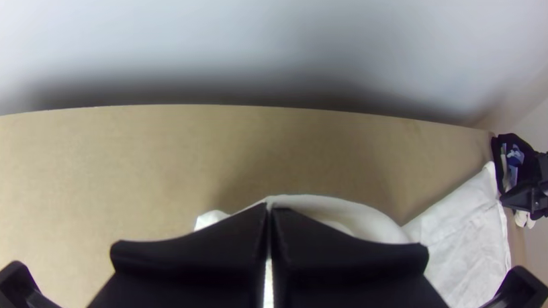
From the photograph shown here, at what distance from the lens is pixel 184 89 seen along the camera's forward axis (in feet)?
1.003

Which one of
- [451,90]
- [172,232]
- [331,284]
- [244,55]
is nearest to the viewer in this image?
[331,284]

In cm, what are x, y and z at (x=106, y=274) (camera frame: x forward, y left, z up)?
(10.5, 10.7, -7.9)

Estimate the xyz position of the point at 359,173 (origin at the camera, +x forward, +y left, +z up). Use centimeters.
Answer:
(20.9, -8.1, -1.9)

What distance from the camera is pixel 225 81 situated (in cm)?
31.1

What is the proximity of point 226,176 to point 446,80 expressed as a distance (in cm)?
50.6

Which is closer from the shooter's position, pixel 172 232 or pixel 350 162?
pixel 172 232

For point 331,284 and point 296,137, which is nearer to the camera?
point 331,284

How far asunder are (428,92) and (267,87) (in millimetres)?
372

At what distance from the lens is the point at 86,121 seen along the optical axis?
14.2 centimetres

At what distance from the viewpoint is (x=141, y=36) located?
20.9 centimetres

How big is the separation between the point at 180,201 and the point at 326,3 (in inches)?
9.91

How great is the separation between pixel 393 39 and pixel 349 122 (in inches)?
6.85

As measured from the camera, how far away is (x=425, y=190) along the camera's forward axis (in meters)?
0.235

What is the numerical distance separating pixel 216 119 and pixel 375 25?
245 millimetres

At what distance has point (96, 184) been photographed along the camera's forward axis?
12.7 cm

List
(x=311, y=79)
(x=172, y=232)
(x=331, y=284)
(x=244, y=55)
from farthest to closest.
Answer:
(x=311, y=79) > (x=244, y=55) > (x=172, y=232) > (x=331, y=284)

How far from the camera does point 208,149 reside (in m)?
0.170

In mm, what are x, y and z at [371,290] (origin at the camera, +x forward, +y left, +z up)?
(38, -20, -28)

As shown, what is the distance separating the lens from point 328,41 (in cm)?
27.6

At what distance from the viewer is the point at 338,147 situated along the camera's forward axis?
21.4 centimetres

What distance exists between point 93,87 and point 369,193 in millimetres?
372

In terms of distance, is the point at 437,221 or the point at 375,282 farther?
the point at 437,221
